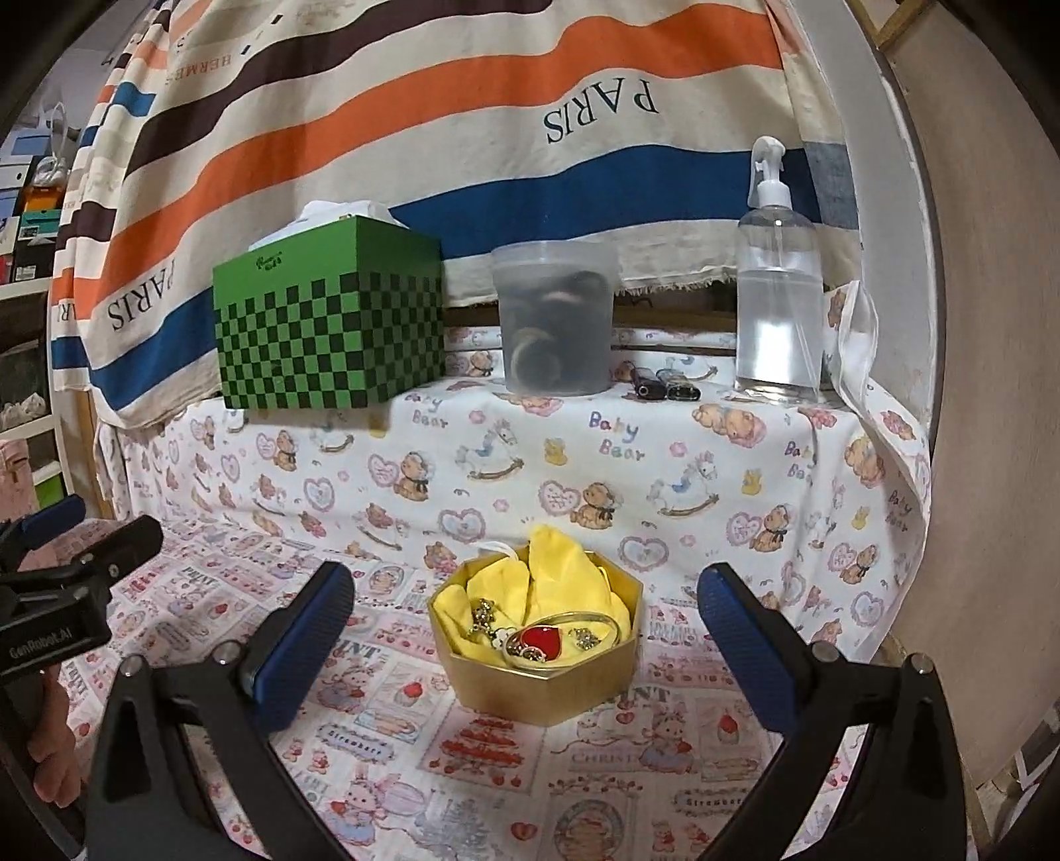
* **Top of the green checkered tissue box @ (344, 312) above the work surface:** 0.26 m
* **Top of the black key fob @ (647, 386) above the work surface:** 0.15 m
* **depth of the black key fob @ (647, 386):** 0.26 m
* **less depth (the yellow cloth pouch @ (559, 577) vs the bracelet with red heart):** the bracelet with red heart
